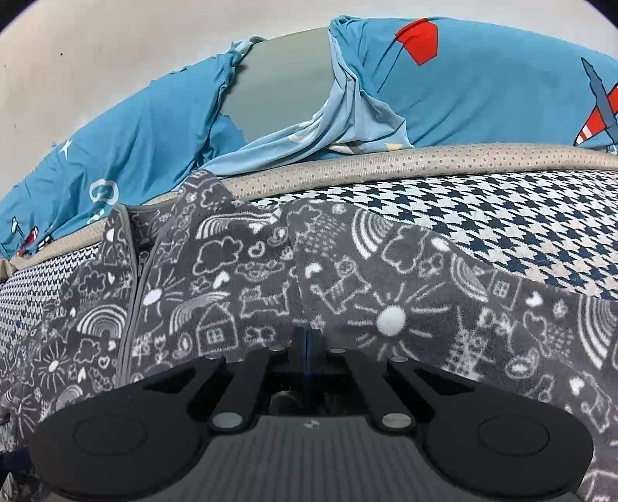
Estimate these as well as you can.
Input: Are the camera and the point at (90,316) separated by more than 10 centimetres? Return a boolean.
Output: True
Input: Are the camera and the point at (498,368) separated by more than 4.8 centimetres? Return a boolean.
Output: True
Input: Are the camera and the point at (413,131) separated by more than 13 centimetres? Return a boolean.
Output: True
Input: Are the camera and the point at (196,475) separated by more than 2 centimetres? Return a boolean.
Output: True
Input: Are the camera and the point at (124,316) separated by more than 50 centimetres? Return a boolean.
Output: False
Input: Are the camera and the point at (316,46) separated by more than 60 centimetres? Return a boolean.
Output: False
